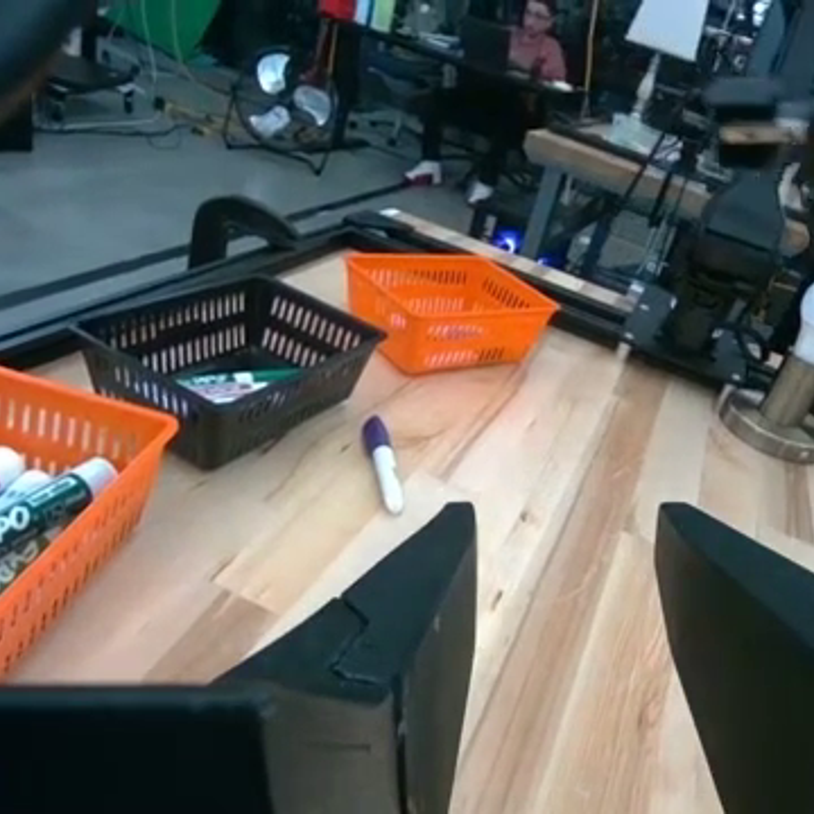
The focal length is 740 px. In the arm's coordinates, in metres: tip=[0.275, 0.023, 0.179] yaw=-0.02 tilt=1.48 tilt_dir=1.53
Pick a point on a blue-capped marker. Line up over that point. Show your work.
Blue-capped marker: at (374, 430)
Spot straight below the gripper: below the picture
Offset right in the picture: about -0.056 m
Offset up in the picture: about 0.321 m
Picture right, in the arm's axes = (cos(yaw), sin(yaw)) = (cos(-0.02), sin(-0.02)) = (1.000, -0.020)
Picture up, in the arm's axes = (-sin(yaw), cos(yaw)) = (0.020, 1.000)
Move = offset right * picture right + offset up * picture up = -0.056 * (1.000, -0.020) + 0.321 * (0.020, 1.000) = (-0.050, 0.322) m
New position = tip + move = (0.275, 0.023) + (-0.050, 0.322) = (0.225, 0.345) m
Distance to move = sqrt((-0.050)^2 + 0.322^2) = 0.326 m
Lined up to begin with (within 0.02 m)? 0.326 >= 0.02, so no
